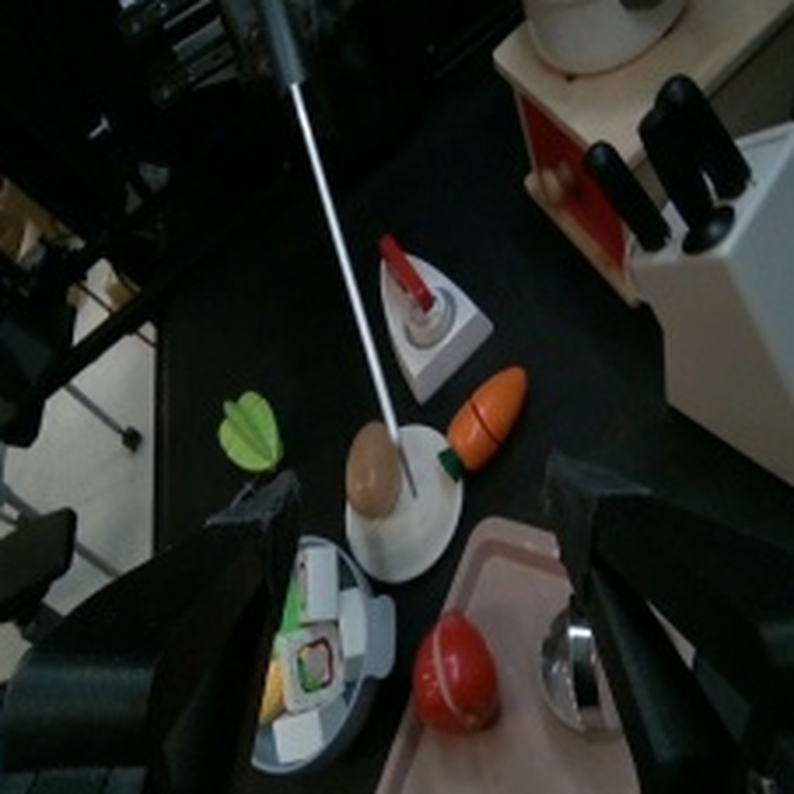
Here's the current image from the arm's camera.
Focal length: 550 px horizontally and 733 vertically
Q: the tomato broader than 8 cm
True or false?
A: False.
Q: Please estimate how far the carrot at (484, 417) lies from the tomato at (456, 676).
A: Roughly 14.2 cm.
Q: Of the tomato and the carrot, which is a longer way from the camera?
A: The carrot.
